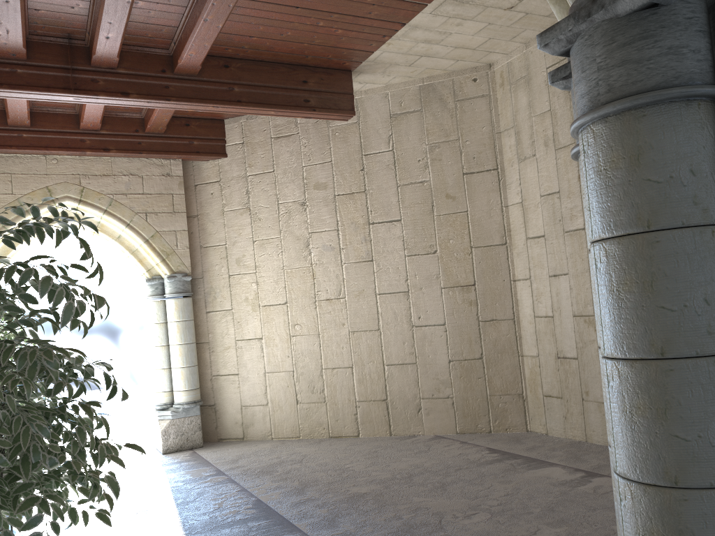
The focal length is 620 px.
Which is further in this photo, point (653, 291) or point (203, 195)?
point (203, 195)

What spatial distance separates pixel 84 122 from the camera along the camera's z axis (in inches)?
221

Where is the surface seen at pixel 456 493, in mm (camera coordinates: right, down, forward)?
(627, 1246, 3924)

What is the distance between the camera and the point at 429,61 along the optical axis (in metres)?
5.44

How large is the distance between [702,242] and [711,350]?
0.19m

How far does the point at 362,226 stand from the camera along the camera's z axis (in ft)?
19.6

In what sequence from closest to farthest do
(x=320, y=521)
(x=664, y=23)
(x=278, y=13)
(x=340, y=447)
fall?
(x=664, y=23), (x=320, y=521), (x=278, y=13), (x=340, y=447)

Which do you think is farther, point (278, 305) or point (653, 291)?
point (278, 305)

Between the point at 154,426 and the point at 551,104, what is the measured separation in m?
4.85

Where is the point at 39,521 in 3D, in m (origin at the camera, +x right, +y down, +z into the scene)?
(-0.80, 0.57, 1.56)

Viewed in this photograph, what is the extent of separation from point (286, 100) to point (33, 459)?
4.12 m

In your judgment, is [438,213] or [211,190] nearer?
[438,213]

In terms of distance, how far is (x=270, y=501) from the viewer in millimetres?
4121

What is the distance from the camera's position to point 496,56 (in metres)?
5.45

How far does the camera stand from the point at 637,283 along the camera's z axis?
44.8 inches

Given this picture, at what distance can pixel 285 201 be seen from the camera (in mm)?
6221

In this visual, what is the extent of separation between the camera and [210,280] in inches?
255

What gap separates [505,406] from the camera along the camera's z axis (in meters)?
5.57

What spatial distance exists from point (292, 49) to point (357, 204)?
1.60 meters

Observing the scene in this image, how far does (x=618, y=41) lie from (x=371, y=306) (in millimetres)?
4855

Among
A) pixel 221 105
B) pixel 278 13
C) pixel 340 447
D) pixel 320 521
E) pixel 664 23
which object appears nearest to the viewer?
pixel 664 23

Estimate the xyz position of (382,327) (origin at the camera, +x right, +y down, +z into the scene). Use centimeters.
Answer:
(24, 30, 592)

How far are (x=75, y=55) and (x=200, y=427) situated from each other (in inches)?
140
